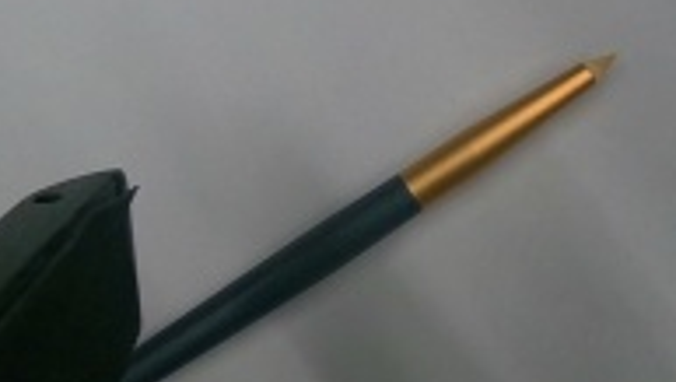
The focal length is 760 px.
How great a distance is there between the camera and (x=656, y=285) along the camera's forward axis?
0.13 meters

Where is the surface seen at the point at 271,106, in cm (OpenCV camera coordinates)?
(-1.1, -1.5, 13.4)

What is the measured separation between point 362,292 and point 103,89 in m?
0.06

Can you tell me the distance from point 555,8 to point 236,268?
0.07 m

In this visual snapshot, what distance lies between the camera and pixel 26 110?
13.9cm

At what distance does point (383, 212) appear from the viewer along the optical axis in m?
0.13

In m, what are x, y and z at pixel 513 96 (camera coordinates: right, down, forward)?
(0.030, -0.016, 0.130)

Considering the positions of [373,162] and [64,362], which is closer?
[64,362]

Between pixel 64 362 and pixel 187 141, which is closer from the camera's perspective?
pixel 64 362

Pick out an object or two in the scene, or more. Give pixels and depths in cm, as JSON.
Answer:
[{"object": "slim pen", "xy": [408, 198], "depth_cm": 12.6}]

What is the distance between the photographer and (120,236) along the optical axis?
93mm

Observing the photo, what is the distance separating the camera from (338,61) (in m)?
0.13

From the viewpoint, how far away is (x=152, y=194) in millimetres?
137

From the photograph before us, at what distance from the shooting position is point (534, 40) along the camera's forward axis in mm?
129

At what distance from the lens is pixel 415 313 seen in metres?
0.13

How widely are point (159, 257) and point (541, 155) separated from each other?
6.9 centimetres

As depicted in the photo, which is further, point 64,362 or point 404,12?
point 404,12
